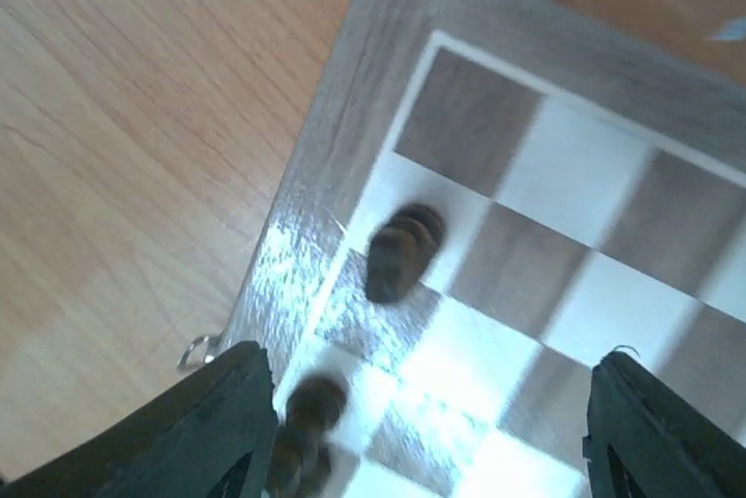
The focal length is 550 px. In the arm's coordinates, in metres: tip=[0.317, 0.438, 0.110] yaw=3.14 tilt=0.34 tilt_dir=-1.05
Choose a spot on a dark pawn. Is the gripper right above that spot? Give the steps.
Dark pawn: at (405, 244)
Where the gripper would land: (472, 274)
Error right in the picture ≈ -0.012 m
Error up in the picture ≈ 0.016 m
Picture right, in the arm's axes = (cos(yaw), sin(yaw)) = (cos(3.14), sin(3.14)) = (-1.000, 0.002)
Picture up, in the arm's axes = (-sin(yaw), cos(yaw)) = (-0.002, -1.000)
Move = error right × picture right + error up × picture up = -0.012 × (-1.000, 0.002) + 0.016 × (-0.002, -1.000) = (0.012, -0.016) m
Goal = tip + move = (0.317, 0.438) + (0.012, -0.016) = (0.329, 0.422) m
Distance to move = √(0.012² + (-0.016)²) = 0.02000 m
Lined up (within 0.02 m)? 0.02000 ≥ 0.02, so no
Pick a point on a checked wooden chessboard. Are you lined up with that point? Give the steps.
Checked wooden chessboard: at (629, 202)
Where the gripper would land: (472, 274)
Error right in the picture ≈ 0.040 m
Error up in the picture ≈ 0.022 m
Picture right, in the arm's axes = (cos(yaw), sin(yaw)) = (cos(3.14), sin(3.14)) = (-1.000, 0.002)
Picture up, in the arm's axes = (-sin(yaw), cos(yaw)) = (-0.002, -1.000)
Move = error right × picture right + error up × picture up = 0.040 × (-1.000, 0.002) + 0.022 × (-0.002, -1.000) = (-0.040, -0.022) m
Goal = tip + move = (0.317, 0.438) + (-0.040, -0.022) = (0.277, 0.416) m
Distance to move = √((-0.040)² + (-0.022)²) = 0.046 m
Lined up (within 0.02 m)? 0.046 ≥ 0.02, so no
